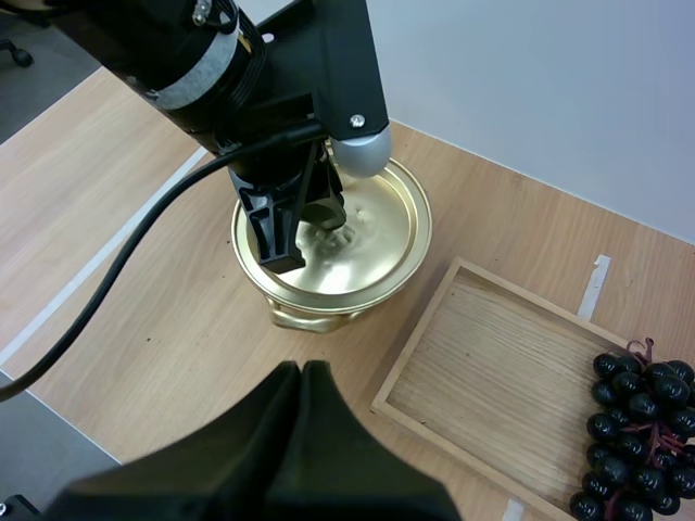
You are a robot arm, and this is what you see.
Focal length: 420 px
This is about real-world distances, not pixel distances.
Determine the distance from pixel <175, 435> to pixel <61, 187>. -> Straight line: 32.2 centimeters.
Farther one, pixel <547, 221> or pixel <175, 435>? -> Farther: pixel <547, 221>
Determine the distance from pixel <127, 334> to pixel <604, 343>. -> Roughly 43.4 centimeters in a straight line.
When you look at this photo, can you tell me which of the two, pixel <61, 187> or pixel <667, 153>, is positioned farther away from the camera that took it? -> That would be pixel <61, 187>.
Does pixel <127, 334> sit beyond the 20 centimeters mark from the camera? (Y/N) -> Y
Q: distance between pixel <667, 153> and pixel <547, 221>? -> Close to 11.7 centimeters.
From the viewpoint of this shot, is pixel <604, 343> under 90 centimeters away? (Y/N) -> Y
